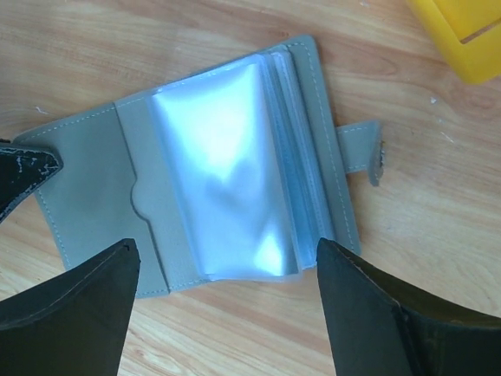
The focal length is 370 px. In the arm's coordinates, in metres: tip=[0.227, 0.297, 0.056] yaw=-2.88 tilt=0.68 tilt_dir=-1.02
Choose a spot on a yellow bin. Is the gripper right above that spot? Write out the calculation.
Yellow bin: pixel (491, 34)
Going straight down, the gripper lands at: (228, 230)
Offset right in the image ≈ 0.091 m
Offset up in the image ≈ 0.076 m
Image right, in the arm's axes = (cos(yaw), sin(yaw)) = (cos(-2.88), sin(-2.88)) = (-0.966, -0.259)
Image up, in the arm's axes = (-sin(yaw), cos(yaw)) = (0.259, -0.966)
Move = offset right * image right + offset up * image up = 0.091 * (-0.966, -0.259) + 0.076 * (0.259, -0.966) = (-0.068, -0.097) m
New position = tip + move = (0.227, 0.297) + (-0.068, -0.097) = (0.159, 0.200) m
Distance to move = sqrt((-0.068)^2 + (-0.097)^2) = 0.118 m
Lined up (within 0.02 m)? 0.118 >= 0.02, so no
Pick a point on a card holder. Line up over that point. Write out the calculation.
Card holder: pixel (204, 172)
Going straight down, the gripper lands at: (228, 230)
Offset right in the image ≈ -0.011 m
Offset up in the image ≈ 0.027 m
Image right, in the arm's axes = (cos(yaw), sin(yaw)) = (cos(-2.88), sin(-2.88)) = (-0.966, -0.259)
Image up, in the arm's axes = (-sin(yaw), cos(yaw)) = (0.259, -0.966)
Move = offset right * image right + offset up * image up = -0.011 * (-0.966, -0.259) + 0.027 * (0.259, -0.966) = (0.018, -0.023) m
New position = tip + move = (0.227, 0.297) + (0.018, -0.023) = (0.245, 0.274) m
Distance to move = sqrt(0.018^2 + (-0.023)^2) = 0.029 m
Lined up already (within 0.02 m)? 0.029 >= 0.02, so no
